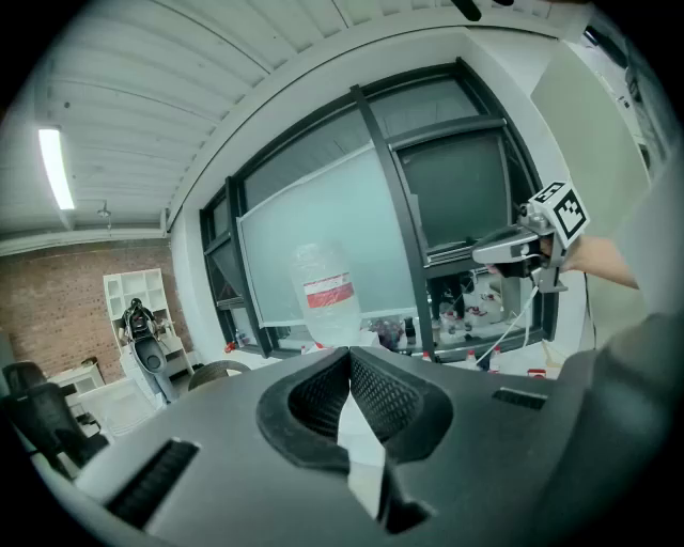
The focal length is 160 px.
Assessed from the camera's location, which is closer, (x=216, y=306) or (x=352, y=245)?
(x=352, y=245)

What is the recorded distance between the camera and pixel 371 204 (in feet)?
3.563

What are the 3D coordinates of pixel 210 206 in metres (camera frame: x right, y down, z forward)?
(-2.029, -0.982, 1.955)

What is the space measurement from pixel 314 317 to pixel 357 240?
706mm

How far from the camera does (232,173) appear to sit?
1550mm

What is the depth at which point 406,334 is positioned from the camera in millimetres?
1302

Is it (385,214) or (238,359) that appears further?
(238,359)

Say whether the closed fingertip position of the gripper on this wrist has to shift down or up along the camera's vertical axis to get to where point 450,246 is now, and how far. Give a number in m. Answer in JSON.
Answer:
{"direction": "up", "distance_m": 0.209}

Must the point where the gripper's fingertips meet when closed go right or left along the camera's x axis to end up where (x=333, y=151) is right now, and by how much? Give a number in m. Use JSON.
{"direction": "left", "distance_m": 0.086}

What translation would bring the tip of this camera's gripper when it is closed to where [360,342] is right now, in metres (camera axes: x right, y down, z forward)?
(0.071, 0.268, 0.575)

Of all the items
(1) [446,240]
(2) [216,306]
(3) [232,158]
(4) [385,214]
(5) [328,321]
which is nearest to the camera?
(5) [328,321]

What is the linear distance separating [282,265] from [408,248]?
1.118m

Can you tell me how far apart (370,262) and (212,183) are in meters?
2.188

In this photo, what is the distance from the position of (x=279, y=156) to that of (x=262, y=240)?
92.1cm

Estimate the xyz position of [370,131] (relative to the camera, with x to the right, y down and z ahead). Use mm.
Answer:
(190, -973, 914)

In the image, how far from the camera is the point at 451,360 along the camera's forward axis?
0.903 meters

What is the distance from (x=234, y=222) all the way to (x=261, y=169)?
2.252 feet

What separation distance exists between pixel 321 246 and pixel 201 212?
2.656 m

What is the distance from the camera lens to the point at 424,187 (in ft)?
3.038

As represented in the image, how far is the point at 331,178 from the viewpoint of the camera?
3.848ft

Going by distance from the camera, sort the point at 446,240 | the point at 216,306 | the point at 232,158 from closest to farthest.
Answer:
the point at 446,240 → the point at 232,158 → the point at 216,306

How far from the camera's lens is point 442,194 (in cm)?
89.2

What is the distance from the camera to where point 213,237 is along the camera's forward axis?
2055 mm

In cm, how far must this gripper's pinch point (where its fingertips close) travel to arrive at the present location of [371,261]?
106.1

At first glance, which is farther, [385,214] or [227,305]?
[227,305]

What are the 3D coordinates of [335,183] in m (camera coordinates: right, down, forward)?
(-0.063, -0.686, 1.167)

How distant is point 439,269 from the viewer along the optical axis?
886 mm
